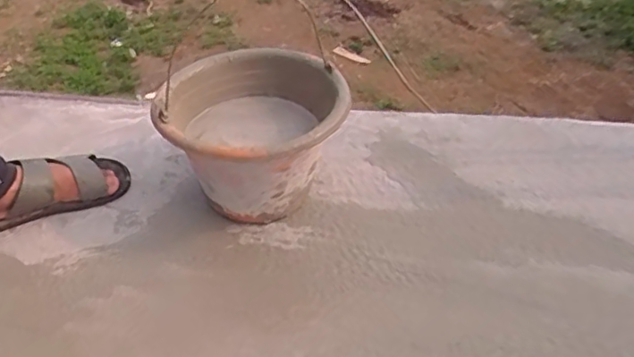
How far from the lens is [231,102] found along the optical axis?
2.894ft

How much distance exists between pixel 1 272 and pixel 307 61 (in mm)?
515

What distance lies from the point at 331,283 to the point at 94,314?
298mm

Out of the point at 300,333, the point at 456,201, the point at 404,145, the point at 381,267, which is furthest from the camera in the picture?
the point at 404,145

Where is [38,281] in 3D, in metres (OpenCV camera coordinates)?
(-0.366, 0.136, 0.733)

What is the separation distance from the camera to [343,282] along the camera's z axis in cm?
75.6

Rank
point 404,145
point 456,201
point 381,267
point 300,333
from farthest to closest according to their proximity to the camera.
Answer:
point 404,145 > point 456,201 > point 381,267 > point 300,333

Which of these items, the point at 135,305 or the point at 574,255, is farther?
the point at 574,255

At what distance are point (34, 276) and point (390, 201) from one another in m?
0.504

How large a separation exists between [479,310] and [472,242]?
102 millimetres

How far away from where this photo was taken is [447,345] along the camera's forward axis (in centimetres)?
69.0

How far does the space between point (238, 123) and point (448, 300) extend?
1.208ft

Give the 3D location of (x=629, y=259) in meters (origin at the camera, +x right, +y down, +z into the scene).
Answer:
(0.376, 0.100, 0.805)

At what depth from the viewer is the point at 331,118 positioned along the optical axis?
0.746m

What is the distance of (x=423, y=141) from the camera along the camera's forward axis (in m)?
0.999

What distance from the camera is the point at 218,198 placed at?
78.9 cm

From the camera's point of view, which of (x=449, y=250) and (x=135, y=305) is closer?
(x=135, y=305)

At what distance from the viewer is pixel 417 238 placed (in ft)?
2.664

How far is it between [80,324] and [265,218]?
283 millimetres

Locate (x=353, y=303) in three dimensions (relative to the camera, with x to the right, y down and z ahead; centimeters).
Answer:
(4.0, 14.9, 72.5)

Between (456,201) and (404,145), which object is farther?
(404,145)

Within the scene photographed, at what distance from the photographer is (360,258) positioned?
0.788 meters

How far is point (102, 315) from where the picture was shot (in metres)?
0.701
